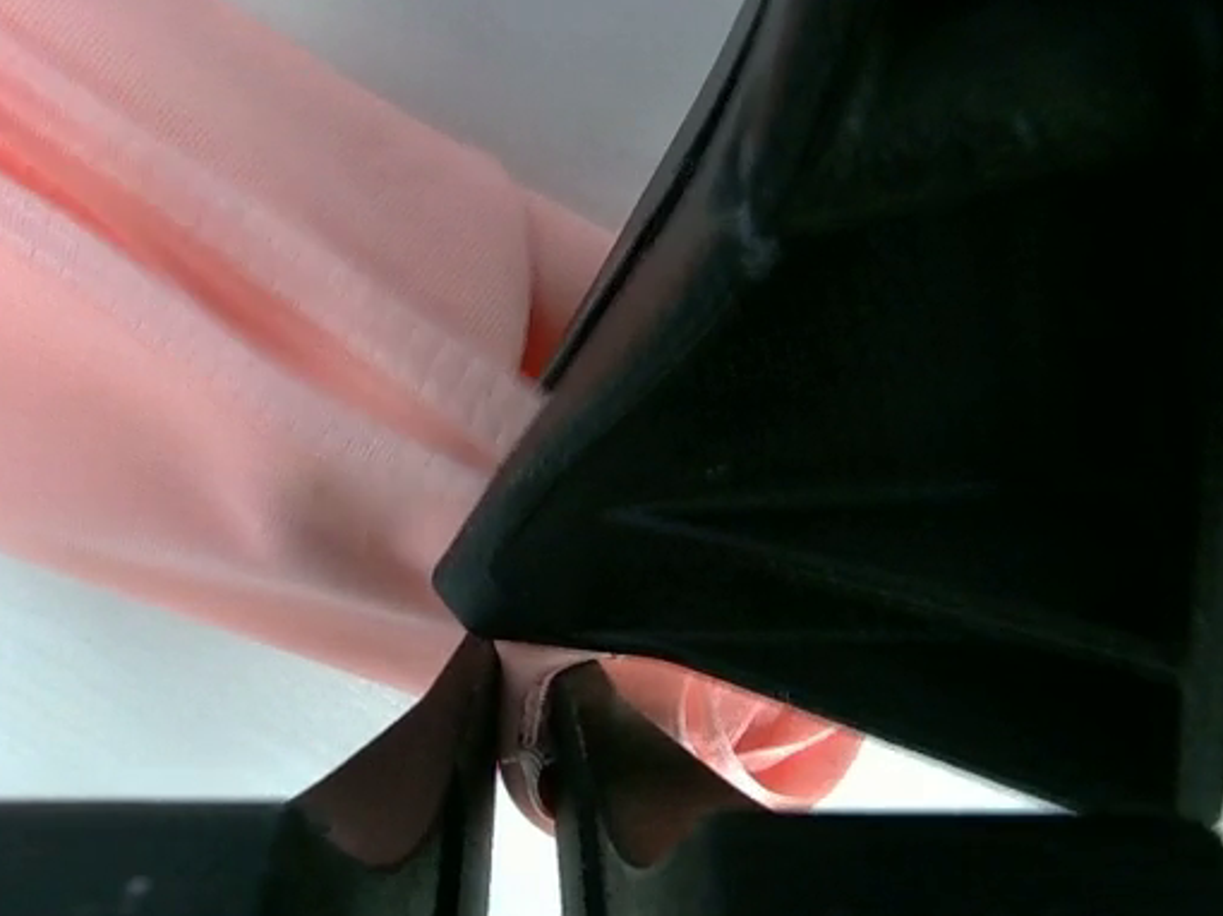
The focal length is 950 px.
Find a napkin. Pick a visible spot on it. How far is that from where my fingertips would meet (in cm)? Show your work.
Where the fingertips would meet: at (520, 650), depth ≈ 14.9 cm
Napkin: at (133, 387), depth ≈ 13.3 cm
Ahead = object depth - fingertip depth = 13.3 - 14.9 = -1.6 cm
Right of the fingertips ≈ -5.5 cm
Down from the fingertips ≈ -3.9 cm
Straight-line distance = √(ahead² + right² + down²) = √((-1.6)² + (-5.5)² + (-3.9)²) = 6.9 cm
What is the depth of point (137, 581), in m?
0.15
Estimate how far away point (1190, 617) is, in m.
0.06
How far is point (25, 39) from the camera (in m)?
0.12
